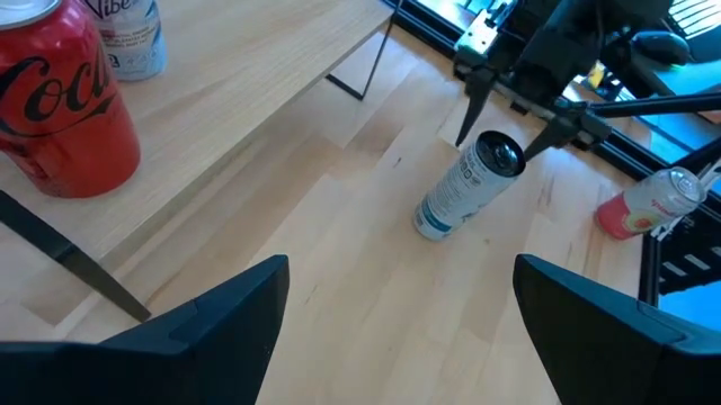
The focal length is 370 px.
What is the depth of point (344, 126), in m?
0.52
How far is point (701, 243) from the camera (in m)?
0.67
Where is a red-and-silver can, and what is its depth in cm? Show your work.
Location: (667, 196)
Edge pixels: (639, 182), (660, 224)
Span in pixels = √((660 - 639)² + (224 - 182)²) = 47 px
Real span ≈ 6.3 cm
Distance from the camera = focal length × real span / span in pixels = 370 × 6.3 / 47 = 49.6 cm
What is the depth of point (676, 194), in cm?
47.6
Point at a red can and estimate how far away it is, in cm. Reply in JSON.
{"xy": [69, 140], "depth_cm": 18.5}
